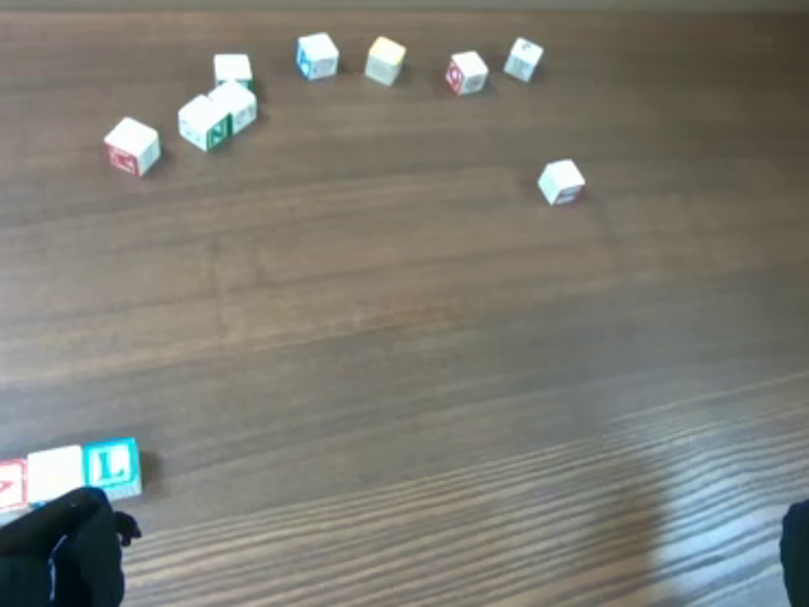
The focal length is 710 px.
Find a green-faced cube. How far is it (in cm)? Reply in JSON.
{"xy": [111, 455], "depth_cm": 44.5}
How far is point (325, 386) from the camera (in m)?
0.537
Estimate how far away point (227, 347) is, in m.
0.533
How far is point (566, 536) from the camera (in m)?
0.525
